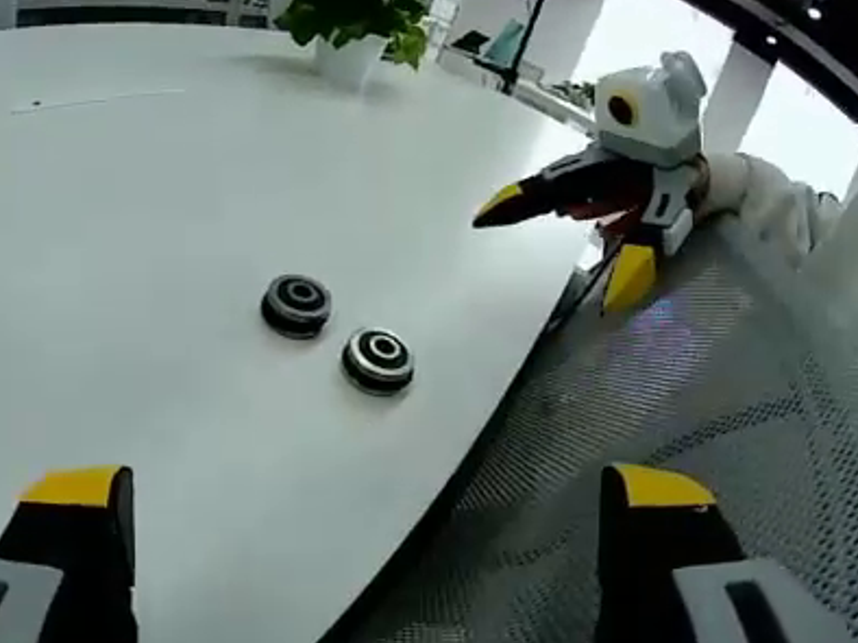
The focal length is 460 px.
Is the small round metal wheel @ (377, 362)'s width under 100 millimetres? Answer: yes
